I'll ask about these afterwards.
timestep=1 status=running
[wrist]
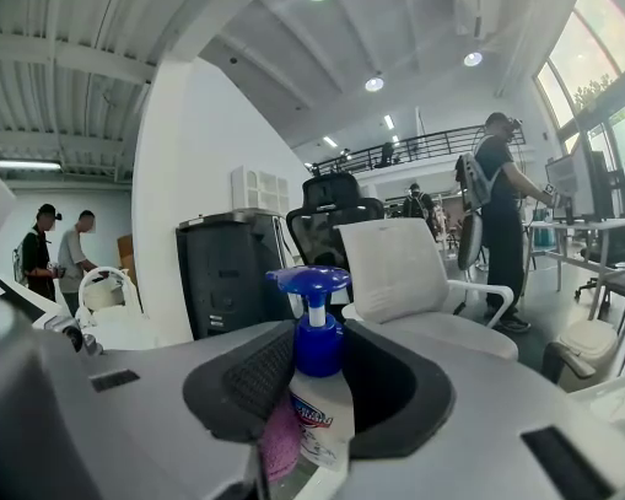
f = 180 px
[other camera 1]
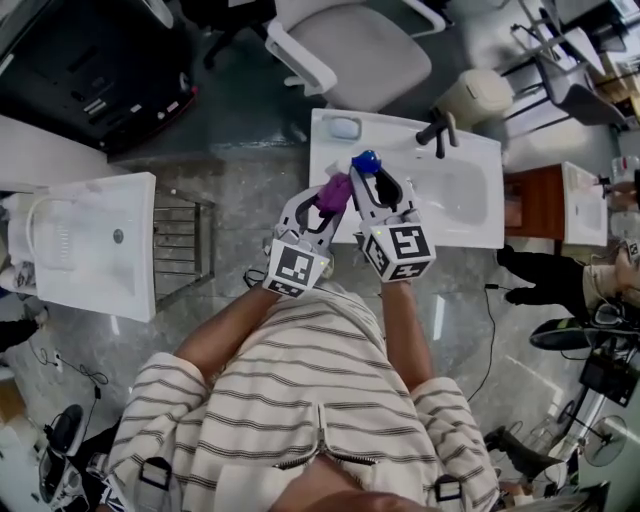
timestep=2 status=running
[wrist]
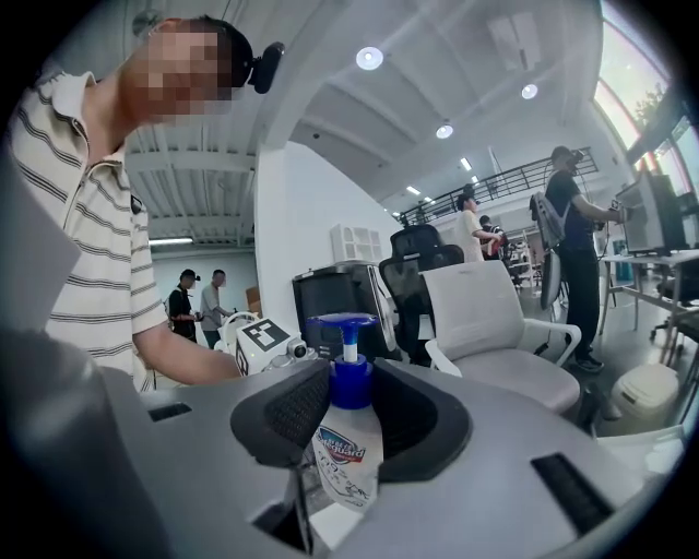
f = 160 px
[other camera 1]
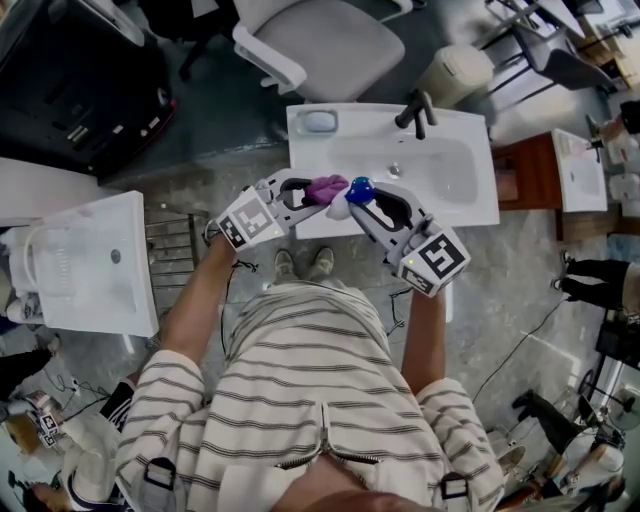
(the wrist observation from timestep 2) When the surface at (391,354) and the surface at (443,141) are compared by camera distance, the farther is the surface at (443,141).
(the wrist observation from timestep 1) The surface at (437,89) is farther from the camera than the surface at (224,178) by 147 centimetres.
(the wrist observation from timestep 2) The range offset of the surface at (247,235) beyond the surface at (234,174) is 160 centimetres.
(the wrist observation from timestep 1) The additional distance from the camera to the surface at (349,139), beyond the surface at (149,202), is 488 centimetres.
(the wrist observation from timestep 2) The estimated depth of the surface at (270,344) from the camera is 20 centimetres.
